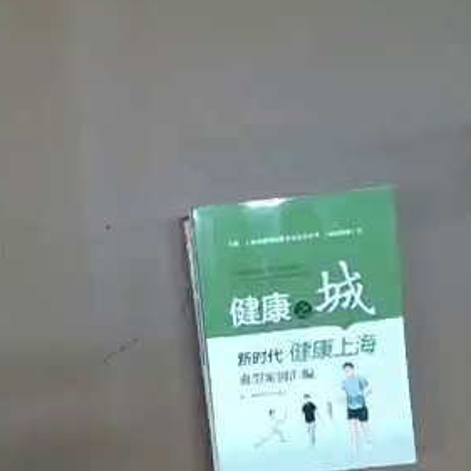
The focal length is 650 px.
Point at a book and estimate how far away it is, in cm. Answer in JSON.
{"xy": [295, 277], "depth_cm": 55.5}
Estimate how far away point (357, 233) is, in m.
0.55
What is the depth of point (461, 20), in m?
0.59
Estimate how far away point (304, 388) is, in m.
0.56
